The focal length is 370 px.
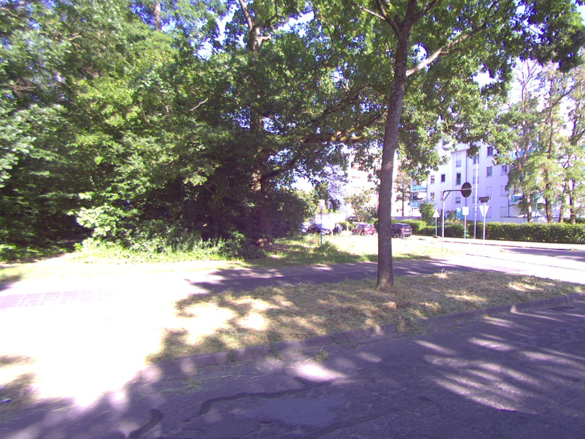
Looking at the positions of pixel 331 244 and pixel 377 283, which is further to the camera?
pixel 331 244

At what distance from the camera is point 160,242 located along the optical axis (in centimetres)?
1320

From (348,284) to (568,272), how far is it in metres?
8.33

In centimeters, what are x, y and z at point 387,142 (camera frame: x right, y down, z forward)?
(194, -151, 751)

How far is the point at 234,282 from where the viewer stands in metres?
8.57

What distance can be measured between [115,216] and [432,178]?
55.2m

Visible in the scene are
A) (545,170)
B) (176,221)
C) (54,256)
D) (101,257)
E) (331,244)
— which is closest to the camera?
(101,257)

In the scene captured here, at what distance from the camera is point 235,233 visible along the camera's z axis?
49.5ft

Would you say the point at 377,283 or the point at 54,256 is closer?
the point at 377,283

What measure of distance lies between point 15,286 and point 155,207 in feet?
33.7

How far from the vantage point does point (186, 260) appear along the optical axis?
11.7 m

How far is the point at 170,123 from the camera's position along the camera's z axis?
9.29m

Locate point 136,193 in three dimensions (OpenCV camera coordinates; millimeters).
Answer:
(-7107, -1136, 17216)

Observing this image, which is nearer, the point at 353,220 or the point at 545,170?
the point at 545,170

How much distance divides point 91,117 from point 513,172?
4045 centimetres

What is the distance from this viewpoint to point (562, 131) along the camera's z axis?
104 feet

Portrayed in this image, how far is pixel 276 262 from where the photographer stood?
12090 mm

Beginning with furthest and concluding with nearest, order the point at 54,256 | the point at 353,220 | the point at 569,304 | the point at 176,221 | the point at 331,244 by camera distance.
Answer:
the point at 353,220 > the point at 331,244 > the point at 176,221 > the point at 54,256 > the point at 569,304

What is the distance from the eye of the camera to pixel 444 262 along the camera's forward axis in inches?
514

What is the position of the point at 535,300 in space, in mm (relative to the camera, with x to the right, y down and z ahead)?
(5237, 1675, 7858)

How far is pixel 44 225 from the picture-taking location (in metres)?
18.3

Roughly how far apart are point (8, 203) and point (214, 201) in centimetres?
959

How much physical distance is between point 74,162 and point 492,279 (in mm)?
14744
